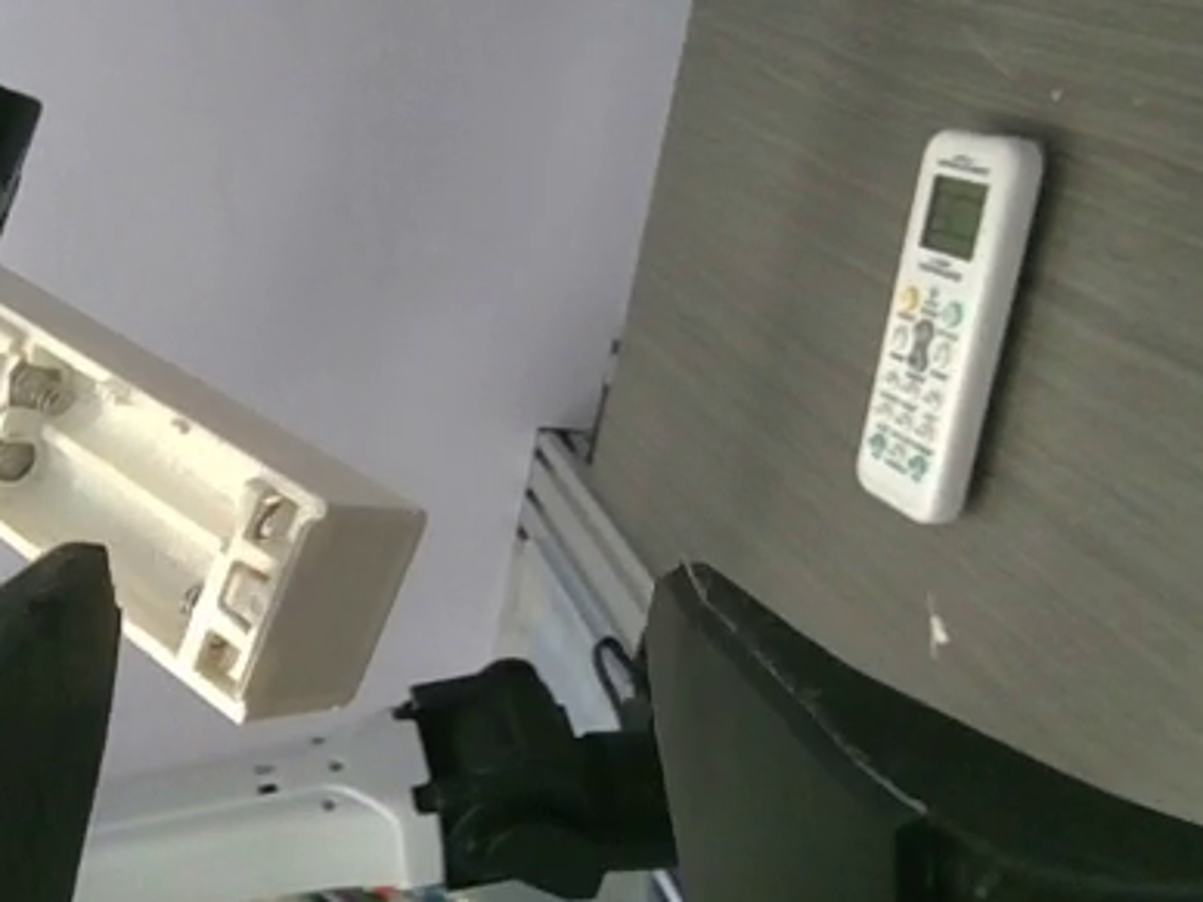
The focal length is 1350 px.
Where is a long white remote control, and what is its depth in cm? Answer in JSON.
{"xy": [978, 168], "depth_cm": 43.6}
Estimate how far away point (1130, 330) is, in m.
0.398
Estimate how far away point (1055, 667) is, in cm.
42.2
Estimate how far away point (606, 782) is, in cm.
58.0
